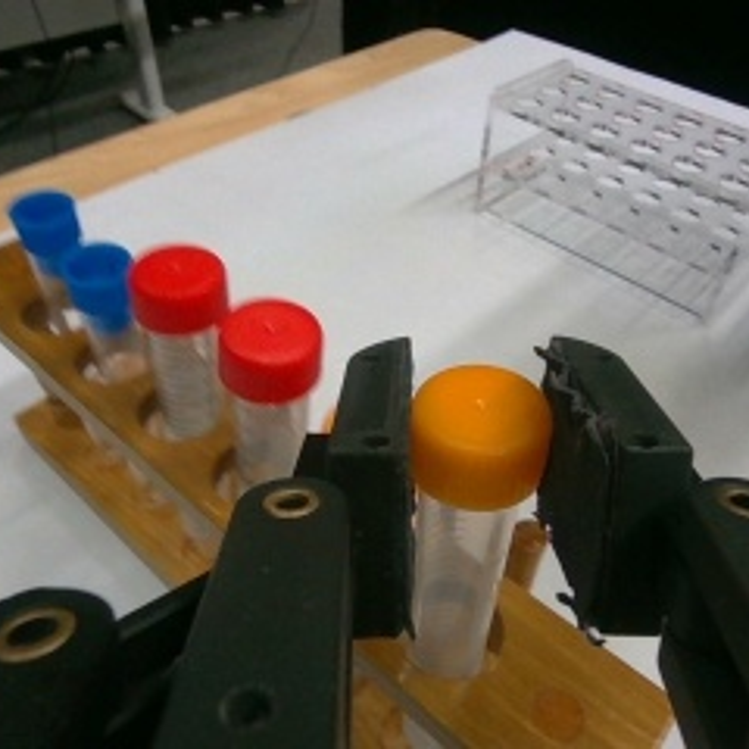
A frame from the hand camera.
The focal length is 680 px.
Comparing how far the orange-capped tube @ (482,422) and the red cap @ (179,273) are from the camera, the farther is the red cap.
